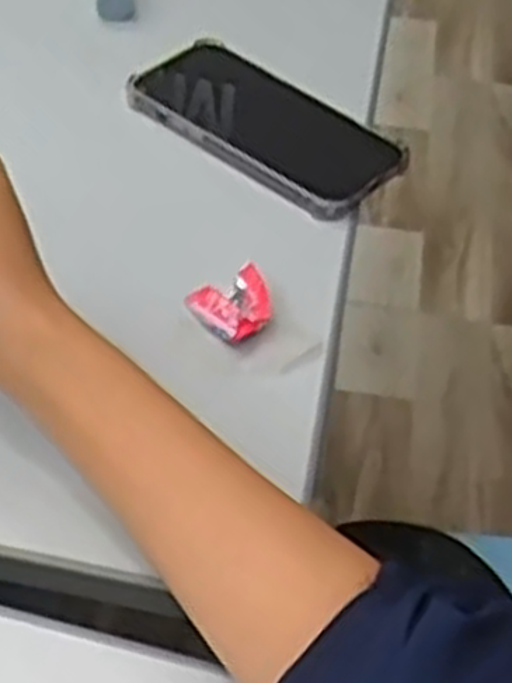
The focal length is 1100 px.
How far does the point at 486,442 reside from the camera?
136.9 cm

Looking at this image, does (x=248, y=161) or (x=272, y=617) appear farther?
(x=248, y=161)

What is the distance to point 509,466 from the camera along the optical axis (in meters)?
1.350

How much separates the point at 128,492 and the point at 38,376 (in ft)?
0.189

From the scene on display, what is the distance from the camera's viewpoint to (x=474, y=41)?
2051 millimetres

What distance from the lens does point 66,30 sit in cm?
73.8

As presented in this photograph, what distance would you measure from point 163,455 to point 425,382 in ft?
3.381

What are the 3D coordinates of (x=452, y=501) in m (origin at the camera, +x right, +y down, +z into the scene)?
(0.237, 0.195, 1.345)

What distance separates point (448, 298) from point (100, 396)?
1211 mm

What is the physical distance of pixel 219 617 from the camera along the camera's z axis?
15.87 inches

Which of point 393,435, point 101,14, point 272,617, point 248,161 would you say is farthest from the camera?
point 393,435

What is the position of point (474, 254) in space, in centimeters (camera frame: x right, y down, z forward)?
(30.4, -11.6, 161.2)

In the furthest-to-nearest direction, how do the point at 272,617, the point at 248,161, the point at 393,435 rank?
the point at 393,435 → the point at 248,161 → the point at 272,617

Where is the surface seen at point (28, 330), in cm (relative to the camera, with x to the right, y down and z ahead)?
(-8.8, -0.4, 42.9)

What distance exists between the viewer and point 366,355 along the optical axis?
4.890 ft

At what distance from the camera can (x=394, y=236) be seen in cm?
161.9

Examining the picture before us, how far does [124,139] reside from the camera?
695 mm

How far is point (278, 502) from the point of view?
16.41 inches

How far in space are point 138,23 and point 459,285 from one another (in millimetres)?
914

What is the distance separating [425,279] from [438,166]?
306 millimetres

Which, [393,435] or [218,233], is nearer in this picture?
[218,233]

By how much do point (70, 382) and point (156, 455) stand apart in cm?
4.4
